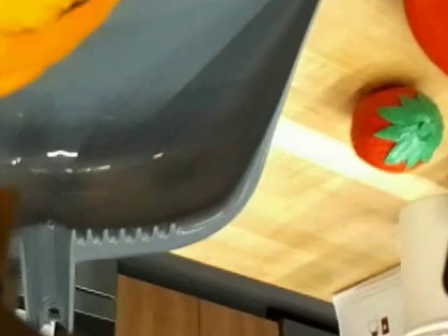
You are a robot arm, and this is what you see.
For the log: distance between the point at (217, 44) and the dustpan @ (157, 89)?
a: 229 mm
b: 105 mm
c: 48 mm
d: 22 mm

c

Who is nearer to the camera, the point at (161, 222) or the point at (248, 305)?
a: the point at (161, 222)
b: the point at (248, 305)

a

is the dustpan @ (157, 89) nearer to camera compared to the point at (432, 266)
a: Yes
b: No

a

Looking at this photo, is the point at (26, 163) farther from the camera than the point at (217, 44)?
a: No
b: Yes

b

